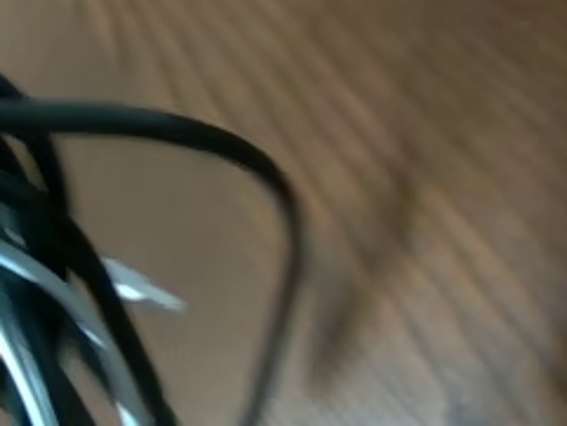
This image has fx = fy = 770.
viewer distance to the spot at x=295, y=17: 0.31 meters
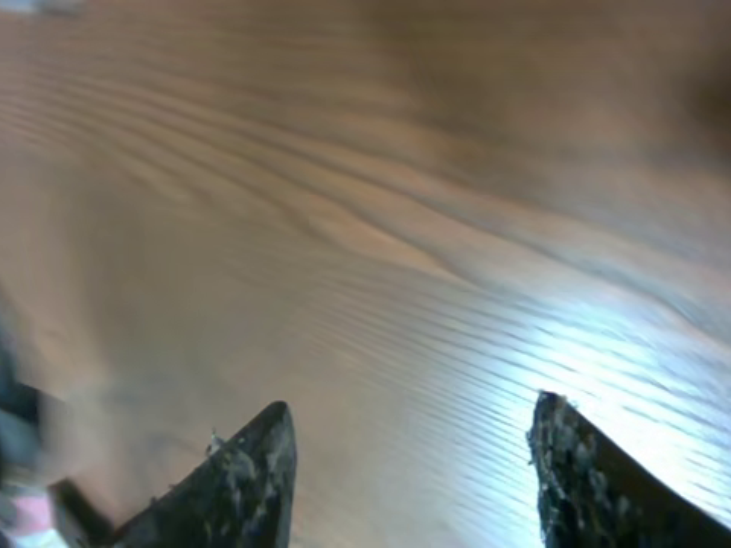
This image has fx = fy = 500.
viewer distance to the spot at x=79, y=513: 0.57 meters
